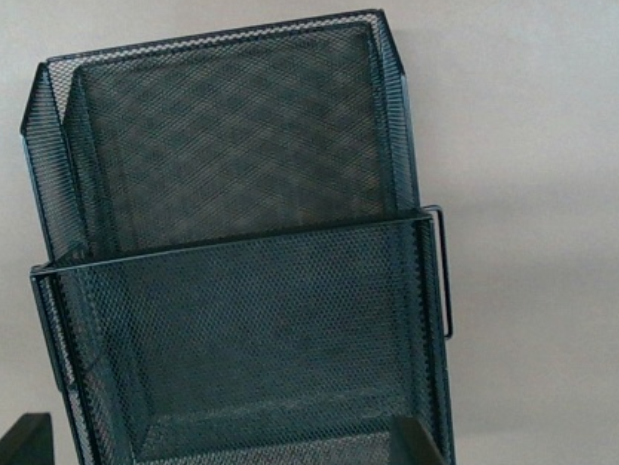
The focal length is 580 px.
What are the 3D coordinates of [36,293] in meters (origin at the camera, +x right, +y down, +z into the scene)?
(-0.169, 0.038, 0.344)

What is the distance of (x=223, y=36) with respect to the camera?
428mm

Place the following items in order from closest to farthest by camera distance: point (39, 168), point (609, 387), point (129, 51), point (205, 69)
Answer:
point (39, 168) < point (129, 51) < point (205, 69) < point (609, 387)

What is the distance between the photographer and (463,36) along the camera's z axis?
474 millimetres

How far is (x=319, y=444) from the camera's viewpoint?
0.48 m

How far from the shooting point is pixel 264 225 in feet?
1.63

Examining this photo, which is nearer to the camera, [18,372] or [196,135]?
[196,135]

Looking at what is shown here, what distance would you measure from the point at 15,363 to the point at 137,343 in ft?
0.39

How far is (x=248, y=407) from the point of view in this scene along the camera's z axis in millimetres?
524

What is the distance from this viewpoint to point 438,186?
49.9cm

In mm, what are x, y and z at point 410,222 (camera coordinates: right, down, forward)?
(61, -6, 359)

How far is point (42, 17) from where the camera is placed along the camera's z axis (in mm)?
448

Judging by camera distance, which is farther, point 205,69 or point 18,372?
point 18,372

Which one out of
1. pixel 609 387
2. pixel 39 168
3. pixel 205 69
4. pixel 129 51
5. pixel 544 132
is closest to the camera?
pixel 39 168

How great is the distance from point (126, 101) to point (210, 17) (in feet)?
0.32

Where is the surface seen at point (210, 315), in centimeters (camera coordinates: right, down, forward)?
(-8.8, 7.3, 50.4)

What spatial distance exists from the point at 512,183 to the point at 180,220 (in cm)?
28.6

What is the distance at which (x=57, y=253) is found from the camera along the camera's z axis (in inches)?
14.55

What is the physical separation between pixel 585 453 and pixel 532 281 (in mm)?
182

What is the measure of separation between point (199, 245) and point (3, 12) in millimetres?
275

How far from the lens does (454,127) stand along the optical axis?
0.49 m

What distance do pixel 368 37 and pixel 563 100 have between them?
171mm

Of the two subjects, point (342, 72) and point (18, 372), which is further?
point (18, 372)
